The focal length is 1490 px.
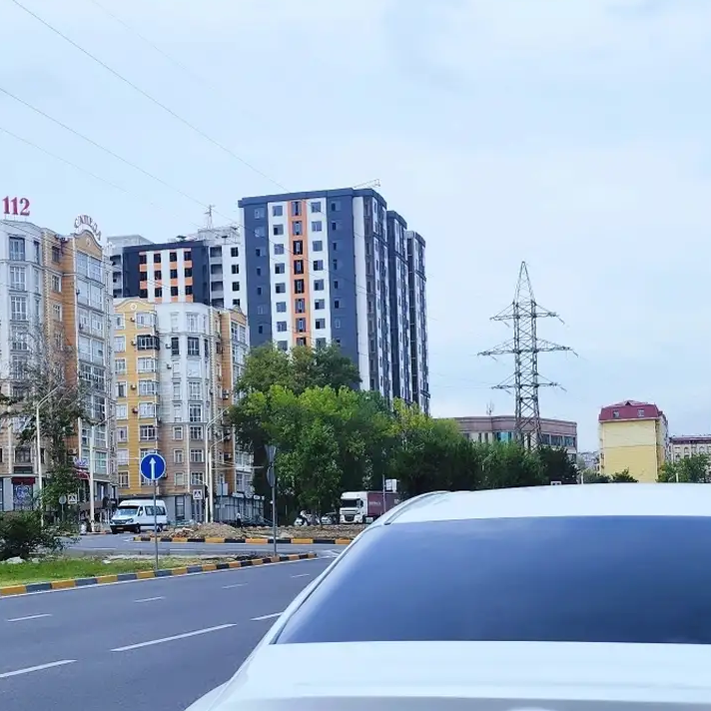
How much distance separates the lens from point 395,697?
2.72 meters

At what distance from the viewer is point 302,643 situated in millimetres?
3244

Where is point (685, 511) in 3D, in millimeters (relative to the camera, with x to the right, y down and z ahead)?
(863, 409, 3860)

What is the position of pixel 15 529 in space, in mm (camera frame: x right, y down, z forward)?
(-8873, 4568, 38976)

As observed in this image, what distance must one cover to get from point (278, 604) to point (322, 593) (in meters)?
19.0

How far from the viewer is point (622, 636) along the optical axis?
3.08m

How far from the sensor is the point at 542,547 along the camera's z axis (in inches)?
146

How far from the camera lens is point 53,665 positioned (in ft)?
44.7

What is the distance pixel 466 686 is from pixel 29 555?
125 feet

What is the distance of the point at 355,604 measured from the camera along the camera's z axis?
11.4 ft

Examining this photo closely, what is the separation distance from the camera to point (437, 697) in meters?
2.69

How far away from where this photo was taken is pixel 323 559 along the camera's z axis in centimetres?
4423

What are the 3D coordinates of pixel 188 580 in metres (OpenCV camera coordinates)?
(-3.67, 4.94, 32.51)

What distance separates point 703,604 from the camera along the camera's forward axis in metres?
3.24
